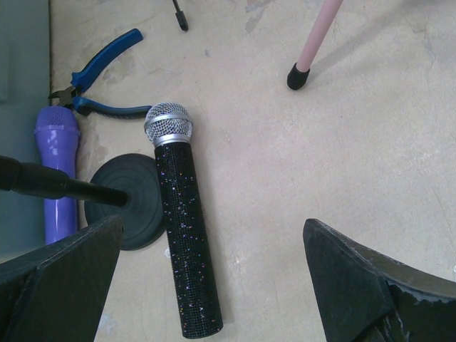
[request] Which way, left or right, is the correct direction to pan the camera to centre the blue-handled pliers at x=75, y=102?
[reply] left
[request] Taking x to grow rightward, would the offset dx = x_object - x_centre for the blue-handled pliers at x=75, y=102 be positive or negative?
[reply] negative
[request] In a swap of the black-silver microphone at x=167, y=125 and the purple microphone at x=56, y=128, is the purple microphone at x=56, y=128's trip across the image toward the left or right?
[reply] right
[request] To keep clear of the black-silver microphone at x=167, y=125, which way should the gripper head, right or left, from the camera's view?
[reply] right
